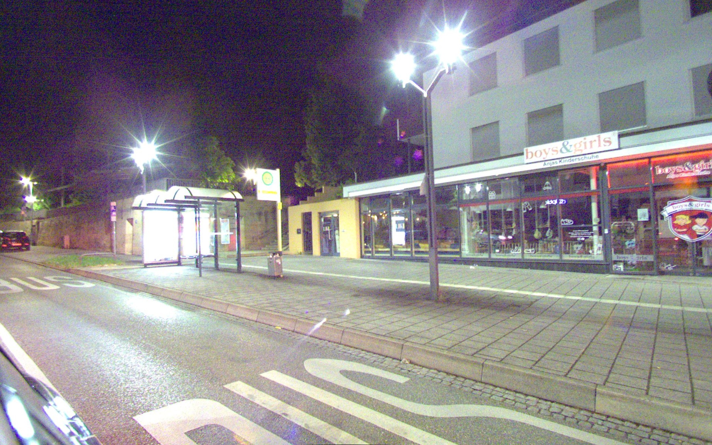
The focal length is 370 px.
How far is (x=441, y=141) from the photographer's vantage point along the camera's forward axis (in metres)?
18.0

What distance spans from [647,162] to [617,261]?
2715 millimetres

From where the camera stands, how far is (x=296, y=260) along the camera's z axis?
1710 cm

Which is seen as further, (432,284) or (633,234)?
(633,234)

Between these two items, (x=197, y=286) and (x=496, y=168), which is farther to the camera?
(x=496, y=168)

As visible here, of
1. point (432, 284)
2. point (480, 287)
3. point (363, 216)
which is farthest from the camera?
point (363, 216)

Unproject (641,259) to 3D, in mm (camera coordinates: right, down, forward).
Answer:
(7473, 950, 9506)

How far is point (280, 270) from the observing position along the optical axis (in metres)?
11.0

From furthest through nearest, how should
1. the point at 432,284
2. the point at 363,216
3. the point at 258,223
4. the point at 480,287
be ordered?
the point at 258,223, the point at 363,216, the point at 432,284, the point at 480,287

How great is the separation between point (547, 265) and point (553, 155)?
3.20 m

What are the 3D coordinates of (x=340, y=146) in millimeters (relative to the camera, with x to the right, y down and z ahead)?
(-869, -6218, 31675)

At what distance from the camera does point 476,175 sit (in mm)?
12147

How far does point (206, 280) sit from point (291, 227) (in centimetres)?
1029

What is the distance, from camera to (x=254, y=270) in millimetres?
13651

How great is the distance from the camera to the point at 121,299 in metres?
8.46

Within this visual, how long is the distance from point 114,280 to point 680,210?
51.0 ft

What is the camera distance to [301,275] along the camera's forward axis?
466 inches

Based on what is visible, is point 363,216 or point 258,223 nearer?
point 363,216

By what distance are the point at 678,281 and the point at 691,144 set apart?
3047mm

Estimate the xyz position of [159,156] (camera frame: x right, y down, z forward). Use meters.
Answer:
(-23.01, -7.59, 44.48)

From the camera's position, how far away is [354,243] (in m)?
16.9

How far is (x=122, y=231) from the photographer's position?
75.3 feet

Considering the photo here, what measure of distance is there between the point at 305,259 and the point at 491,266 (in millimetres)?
8549
